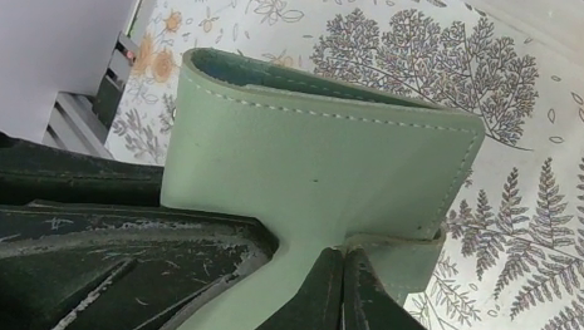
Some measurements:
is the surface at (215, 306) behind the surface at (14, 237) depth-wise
Yes.
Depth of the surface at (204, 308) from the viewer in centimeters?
Roughly 16.6cm.
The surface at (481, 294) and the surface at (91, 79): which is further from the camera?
The surface at (91, 79).
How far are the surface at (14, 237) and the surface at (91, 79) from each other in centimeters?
Roughly 52.4cm.
